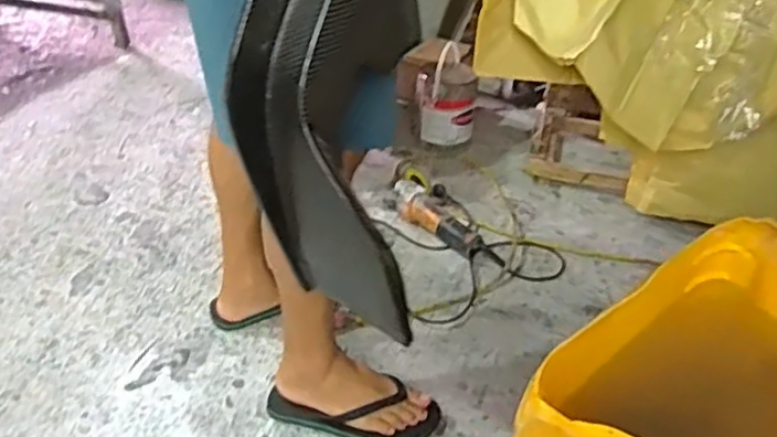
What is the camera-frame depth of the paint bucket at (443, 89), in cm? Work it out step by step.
Edge pixels: (447, 42), (446, 148)
Actual size across the line of sight ≈ 28.1 cm
Size in the image = √((447 - 446)² + (148 - 42)²) = 106 px
Focal length ≈ 690 px
Depth = focal length · actual size / size in the image = 690 · 28.1 / 106 = 182.9 cm
